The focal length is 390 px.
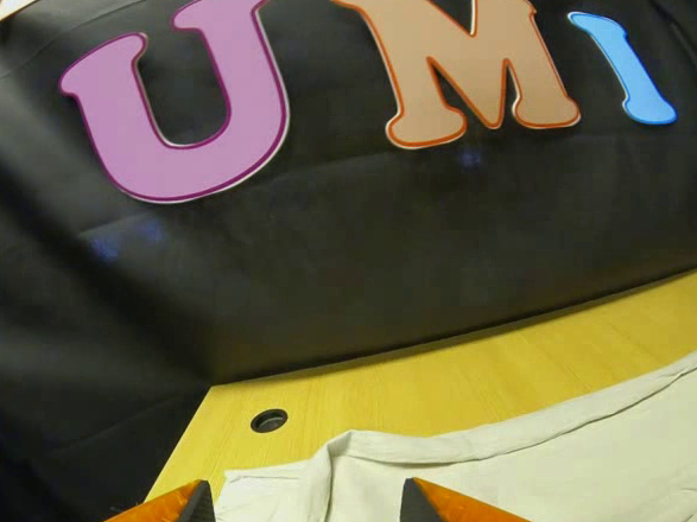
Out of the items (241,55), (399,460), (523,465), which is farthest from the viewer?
(241,55)

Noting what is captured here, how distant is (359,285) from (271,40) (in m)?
0.39

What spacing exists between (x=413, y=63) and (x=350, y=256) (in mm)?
305

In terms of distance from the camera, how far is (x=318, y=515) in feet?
0.84

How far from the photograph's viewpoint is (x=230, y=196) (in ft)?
1.50

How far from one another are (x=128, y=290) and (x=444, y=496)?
0.51 meters

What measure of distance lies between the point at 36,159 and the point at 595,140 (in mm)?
807

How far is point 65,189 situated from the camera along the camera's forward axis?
40.8 cm

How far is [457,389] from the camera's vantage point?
0.44 metres

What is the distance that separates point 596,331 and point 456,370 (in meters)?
0.24

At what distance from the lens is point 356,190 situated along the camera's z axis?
471 mm

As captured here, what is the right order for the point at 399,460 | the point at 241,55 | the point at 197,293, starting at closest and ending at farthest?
the point at 399,460 → the point at 241,55 → the point at 197,293

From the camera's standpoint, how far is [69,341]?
0.46 meters

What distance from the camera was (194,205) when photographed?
0.45 meters

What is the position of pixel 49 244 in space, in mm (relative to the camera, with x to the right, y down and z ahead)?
(-420, -47, 421)

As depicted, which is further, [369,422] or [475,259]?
[475,259]

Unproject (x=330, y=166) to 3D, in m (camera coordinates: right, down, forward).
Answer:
(-0.019, -0.133, 0.457)

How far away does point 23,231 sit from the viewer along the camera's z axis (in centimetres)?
40.3

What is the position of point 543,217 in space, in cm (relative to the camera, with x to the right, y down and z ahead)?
(28.3, -8.1, 50.2)

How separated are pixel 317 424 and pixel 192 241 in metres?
0.31

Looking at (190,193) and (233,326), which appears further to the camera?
(233,326)

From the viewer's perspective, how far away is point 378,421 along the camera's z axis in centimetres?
40.7

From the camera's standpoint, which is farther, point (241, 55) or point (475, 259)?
point (475, 259)
